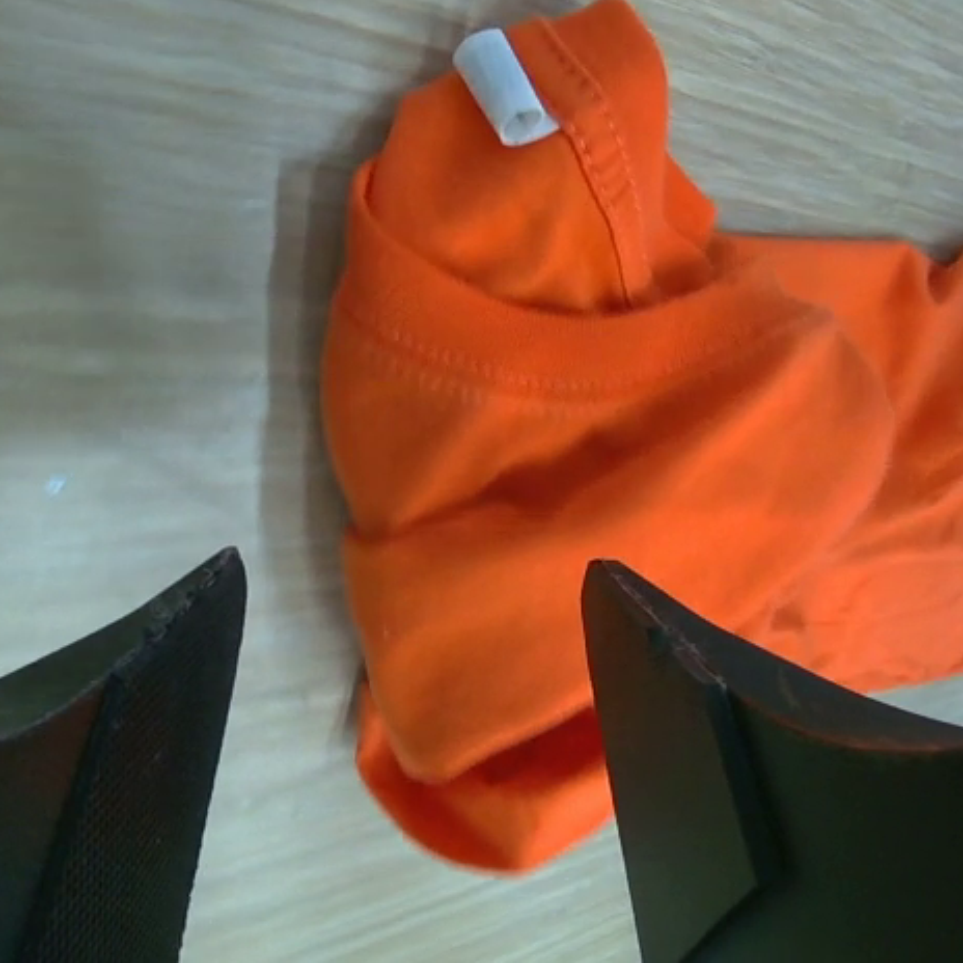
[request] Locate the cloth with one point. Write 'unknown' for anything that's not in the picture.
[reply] <602, 445>
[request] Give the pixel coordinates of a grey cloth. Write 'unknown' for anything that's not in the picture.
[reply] unknown
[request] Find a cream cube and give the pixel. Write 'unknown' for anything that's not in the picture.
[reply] unknown
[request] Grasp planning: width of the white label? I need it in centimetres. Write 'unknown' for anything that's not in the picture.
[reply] 1.1 centimeters
